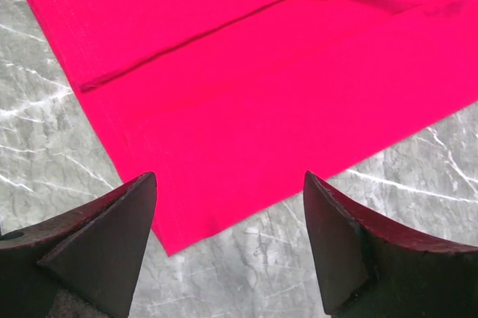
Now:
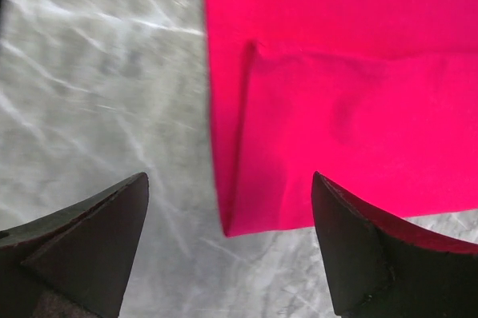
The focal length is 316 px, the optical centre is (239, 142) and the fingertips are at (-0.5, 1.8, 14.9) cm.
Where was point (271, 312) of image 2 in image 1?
[249, 256]
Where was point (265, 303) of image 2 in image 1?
[238, 250]
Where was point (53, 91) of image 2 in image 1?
[24, 158]
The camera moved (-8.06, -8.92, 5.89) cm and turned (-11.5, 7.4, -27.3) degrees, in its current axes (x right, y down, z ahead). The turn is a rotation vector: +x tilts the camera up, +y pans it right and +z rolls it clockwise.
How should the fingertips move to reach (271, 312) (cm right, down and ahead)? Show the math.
In image 1: (249, 256)
Lens distortion: small
With the camera's turn undone = (249, 256) rotated by (11.5, -7.4, 27.3) degrees = (173, 174)
Shift in y = 174 - 312 = -138 px
Pixels from centre = 174 - 142 = 32 px
Depth = (focal length * move down - pixels from centre * move ahead) / shift = (316 * (-8.92) - 32 * 5.89) / (-138) = (-2818.72 - 188.48) / (-138) = -3007.2 / (-138) = 21.8 cm
Right of the camera ~ 2.3 cm
Down from the camera ~ 11.9 cm
From the fingertips = (right, down, depth) - fingertips = (2.3, 11.9, 21.8) - (-0.5, 1.8, 14.9) = (2.8, 10.1, 6.9) cm
Between the fingers? no
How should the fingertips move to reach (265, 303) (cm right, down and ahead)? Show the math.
In image 1: (238, 250)
Lens distortion: small
With the camera's turn undone = (238, 250) rotated by (11.5, -7.4, 27.3) degrees = (166, 165)
Shift in y = 165 - 303 = -138 px
Pixels from centre = 165 - 142 = 23 px
Depth = (focal length * move down - pixels from centre * move ahead) / shift = (316 * (-8.92) - 23 * 5.89) / (-138) = (-2818.72 - 135.47) / (-138) = -2954.19 / (-138) = 21.4 cm
Right of the camera = (x - centre x) * depth / focal length = (265 - 239) * 21.4 / 316 = 1.8 cm
Down from the camera = (y - centre y) * depth / focal length = (303 - 142) * 21.4 / 316 = 10.9 cm
From the fingertips = (right, down, depth) - fingertips = (1.8, 10.9, 21.4) - (-0.5, 1.8, 14.9) = (2.3, 9.1, 6.5) cm
Between the fingers? no
